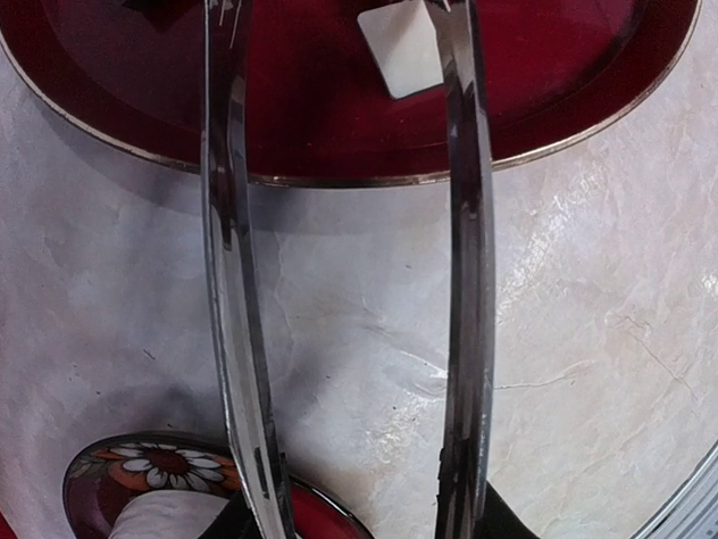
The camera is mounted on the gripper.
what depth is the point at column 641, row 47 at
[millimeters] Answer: 106 millimeters
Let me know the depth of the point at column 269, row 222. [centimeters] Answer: 12.9 centimeters
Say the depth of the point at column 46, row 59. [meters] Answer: 0.096 meters
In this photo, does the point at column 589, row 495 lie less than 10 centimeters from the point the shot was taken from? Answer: nope
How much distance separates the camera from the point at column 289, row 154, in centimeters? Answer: 11.4 centimeters
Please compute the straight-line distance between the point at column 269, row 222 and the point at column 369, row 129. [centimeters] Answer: 4.4 centimeters
